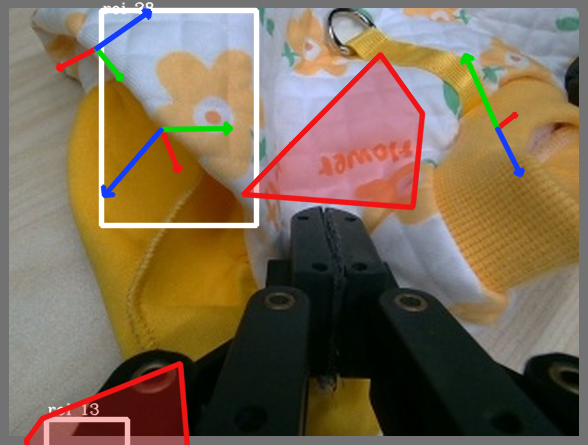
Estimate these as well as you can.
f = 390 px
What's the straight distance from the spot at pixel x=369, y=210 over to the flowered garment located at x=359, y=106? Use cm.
2.8 centimeters
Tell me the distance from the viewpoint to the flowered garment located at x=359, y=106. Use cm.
10.2 centimeters
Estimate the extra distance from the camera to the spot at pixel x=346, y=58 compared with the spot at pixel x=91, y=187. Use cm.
3.3 centimeters
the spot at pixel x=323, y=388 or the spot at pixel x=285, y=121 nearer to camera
the spot at pixel x=323, y=388
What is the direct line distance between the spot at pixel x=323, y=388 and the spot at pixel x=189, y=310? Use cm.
3.3 centimeters
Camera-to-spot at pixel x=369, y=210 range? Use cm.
9.5 centimeters
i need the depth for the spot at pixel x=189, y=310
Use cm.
8.6 centimeters
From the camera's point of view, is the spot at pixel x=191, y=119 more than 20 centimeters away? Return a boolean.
false
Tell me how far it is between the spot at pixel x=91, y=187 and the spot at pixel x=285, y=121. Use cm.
4.9 centimeters
